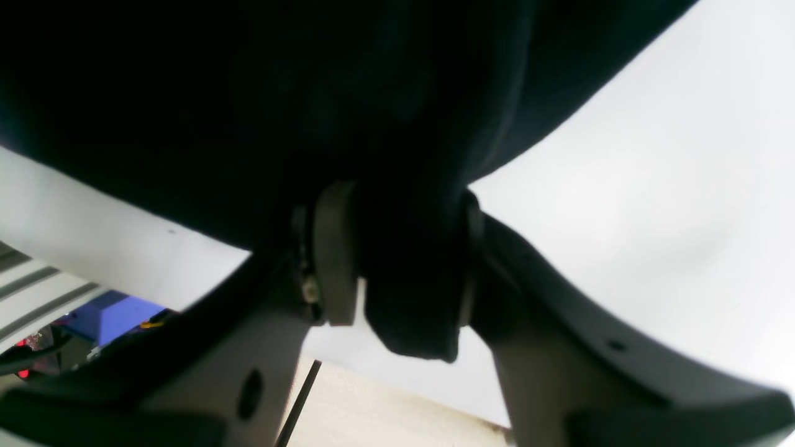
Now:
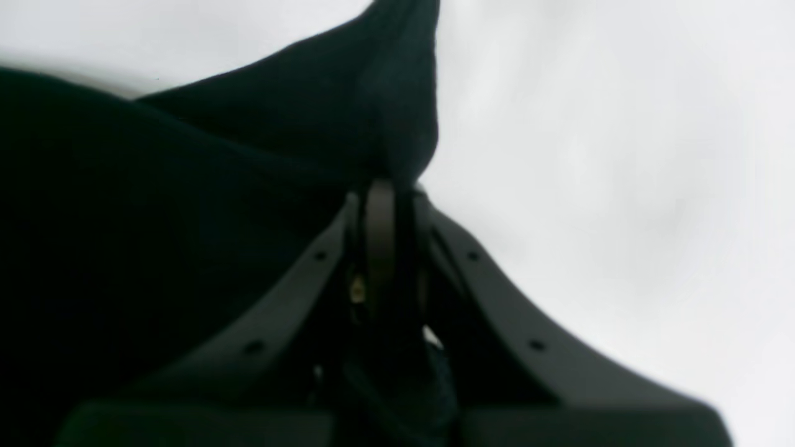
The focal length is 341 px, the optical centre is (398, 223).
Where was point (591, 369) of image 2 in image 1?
on the gripper
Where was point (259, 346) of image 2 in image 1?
on the gripper
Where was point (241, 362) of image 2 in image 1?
on the gripper
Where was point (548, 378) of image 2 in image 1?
on the gripper
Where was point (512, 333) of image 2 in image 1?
on the gripper
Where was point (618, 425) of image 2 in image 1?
on the gripper
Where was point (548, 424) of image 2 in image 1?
on the gripper
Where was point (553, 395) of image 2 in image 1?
on the gripper
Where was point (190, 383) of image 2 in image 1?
on the gripper
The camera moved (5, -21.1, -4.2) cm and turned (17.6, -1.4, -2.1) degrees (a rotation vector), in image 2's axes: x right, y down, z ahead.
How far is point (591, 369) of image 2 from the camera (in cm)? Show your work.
Same point in image 1: it moves with the camera, so can't triangulate
Estimated depth ≈ 5.3 cm
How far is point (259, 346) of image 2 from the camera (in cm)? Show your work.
Same point in image 1: it moves with the camera, so can't triangulate
Estimated depth ≈ 6.0 cm
